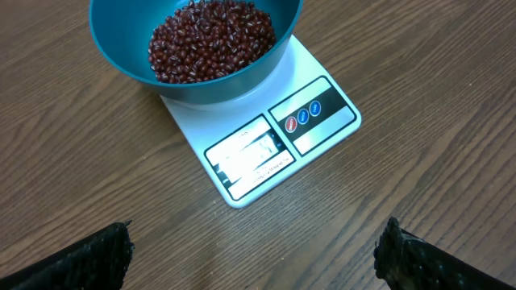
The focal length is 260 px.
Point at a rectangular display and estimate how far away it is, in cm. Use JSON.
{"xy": [250, 155], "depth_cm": 24.4}
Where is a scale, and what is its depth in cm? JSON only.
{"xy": [259, 134], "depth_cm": 24.9}
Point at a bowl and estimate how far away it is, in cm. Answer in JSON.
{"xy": [124, 19], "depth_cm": 23.4}
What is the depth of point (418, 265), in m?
0.07
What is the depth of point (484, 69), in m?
0.28
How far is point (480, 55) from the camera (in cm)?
28.1
